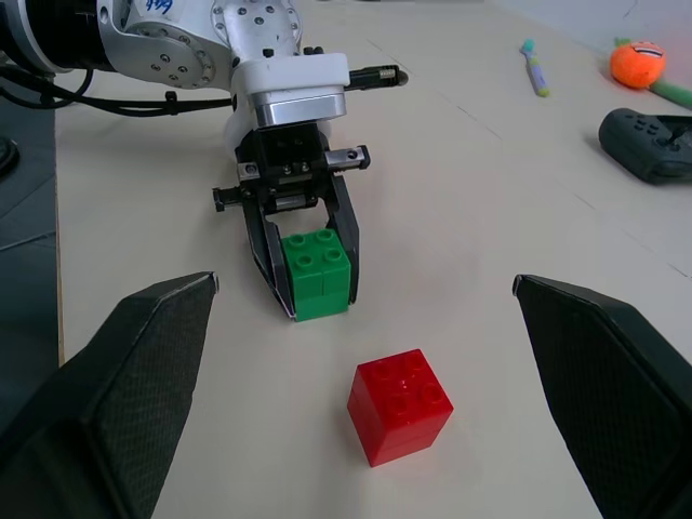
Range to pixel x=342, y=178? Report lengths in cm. The z-distance from the camera to pixel x=342, y=178 is 25.4 centimetres.
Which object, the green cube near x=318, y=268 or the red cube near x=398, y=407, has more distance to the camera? Comparing the green cube near x=318, y=268 with the red cube near x=398, y=407, the object at greater depth is the green cube.
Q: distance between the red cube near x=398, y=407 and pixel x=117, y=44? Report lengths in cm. The actual distance between the red cube near x=398, y=407 and pixel x=117, y=44 is close to 25.3 centimetres.
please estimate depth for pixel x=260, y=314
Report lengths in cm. The distance between the lens and pixel x=260, y=314 is 23.6 centimetres.
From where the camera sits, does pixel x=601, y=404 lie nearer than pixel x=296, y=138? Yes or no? yes
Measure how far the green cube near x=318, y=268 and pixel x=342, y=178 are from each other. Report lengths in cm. A string stretched from the green cube near x=318, y=268 to pixel x=342, y=178 would measure 6.4 centimetres.
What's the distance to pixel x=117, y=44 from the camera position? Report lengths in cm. The estimated depth of pixel x=117, y=44 from the camera is 24.9 centimetres.
